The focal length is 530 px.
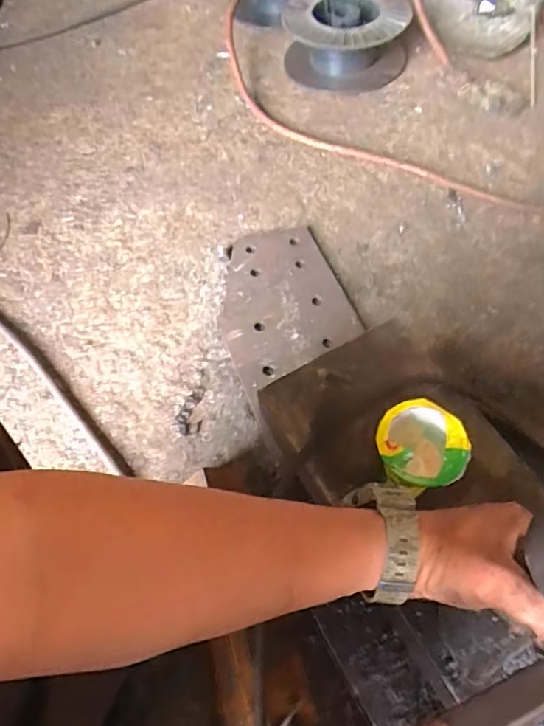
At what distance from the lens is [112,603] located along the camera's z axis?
0.25 m

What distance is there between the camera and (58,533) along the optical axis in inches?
9.48

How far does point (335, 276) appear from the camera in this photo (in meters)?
0.86

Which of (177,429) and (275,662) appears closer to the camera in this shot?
(275,662)

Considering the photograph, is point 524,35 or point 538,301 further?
point 524,35

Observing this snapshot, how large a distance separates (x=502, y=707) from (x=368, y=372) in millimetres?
305

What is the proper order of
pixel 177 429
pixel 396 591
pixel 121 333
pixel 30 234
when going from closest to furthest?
pixel 396 591, pixel 177 429, pixel 121 333, pixel 30 234

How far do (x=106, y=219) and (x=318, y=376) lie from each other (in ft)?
1.89

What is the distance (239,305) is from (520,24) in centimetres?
86.4

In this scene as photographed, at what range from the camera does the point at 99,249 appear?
0.90 metres

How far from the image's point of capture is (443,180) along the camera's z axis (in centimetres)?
94.5

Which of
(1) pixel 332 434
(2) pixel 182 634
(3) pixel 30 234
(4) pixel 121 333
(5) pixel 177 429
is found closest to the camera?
(2) pixel 182 634

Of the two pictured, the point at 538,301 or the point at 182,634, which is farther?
the point at 538,301

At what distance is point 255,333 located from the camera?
80.7 centimetres

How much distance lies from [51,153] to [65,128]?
0.11 metres

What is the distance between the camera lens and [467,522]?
347 mm

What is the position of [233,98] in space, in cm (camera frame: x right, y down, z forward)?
(-8.0, -54.6, 108.9)

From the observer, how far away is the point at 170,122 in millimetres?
1062

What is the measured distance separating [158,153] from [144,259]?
259mm

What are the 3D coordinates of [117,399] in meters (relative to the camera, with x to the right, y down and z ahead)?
(-0.224, 0.053, 0.768)

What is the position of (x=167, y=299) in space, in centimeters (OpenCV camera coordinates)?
(-16.9, -10.3, 85.7)

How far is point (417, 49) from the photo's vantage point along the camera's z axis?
112.0 cm

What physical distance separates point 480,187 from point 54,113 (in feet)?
2.79
